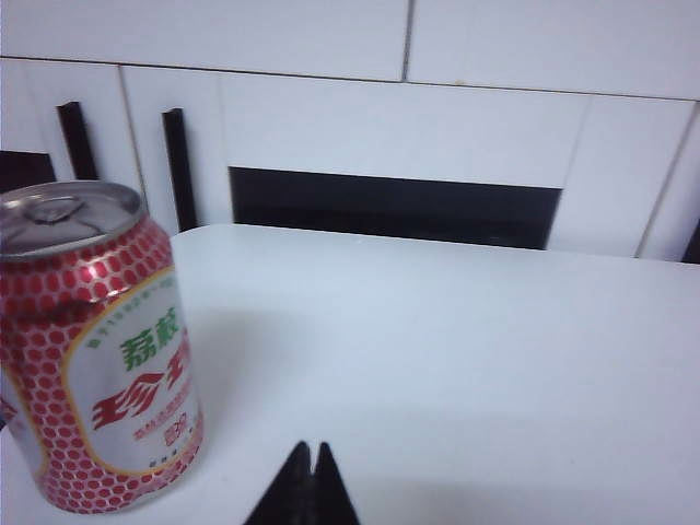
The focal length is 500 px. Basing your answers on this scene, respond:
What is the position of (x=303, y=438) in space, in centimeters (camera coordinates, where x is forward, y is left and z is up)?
(22.6, 2.4, -8.0)

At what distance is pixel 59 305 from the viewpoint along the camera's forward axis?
5.47 inches

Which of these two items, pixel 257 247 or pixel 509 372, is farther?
pixel 257 247

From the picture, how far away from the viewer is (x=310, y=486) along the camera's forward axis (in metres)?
0.082

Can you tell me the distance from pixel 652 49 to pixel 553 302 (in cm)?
17.5

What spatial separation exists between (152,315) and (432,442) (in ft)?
0.455

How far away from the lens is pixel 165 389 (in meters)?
0.174

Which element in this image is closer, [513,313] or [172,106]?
[513,313]

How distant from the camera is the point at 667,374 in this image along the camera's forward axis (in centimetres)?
27.7

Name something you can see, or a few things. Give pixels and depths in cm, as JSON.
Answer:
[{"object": "table", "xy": [470, 362], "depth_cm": 27.4}, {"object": "can", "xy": [100, 350], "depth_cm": 14.9}]

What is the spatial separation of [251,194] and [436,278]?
0.164 metres

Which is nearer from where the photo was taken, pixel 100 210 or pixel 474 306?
pixel 100 210

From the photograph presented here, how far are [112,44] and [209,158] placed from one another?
9.7 cm

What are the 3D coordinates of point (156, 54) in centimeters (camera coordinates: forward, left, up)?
(34.3, 13.7, 14.2)

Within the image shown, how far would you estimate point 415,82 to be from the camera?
1.127ft

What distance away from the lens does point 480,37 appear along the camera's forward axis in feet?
1.066

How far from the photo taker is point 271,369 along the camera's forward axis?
0.261 m

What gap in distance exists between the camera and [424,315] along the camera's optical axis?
307mm
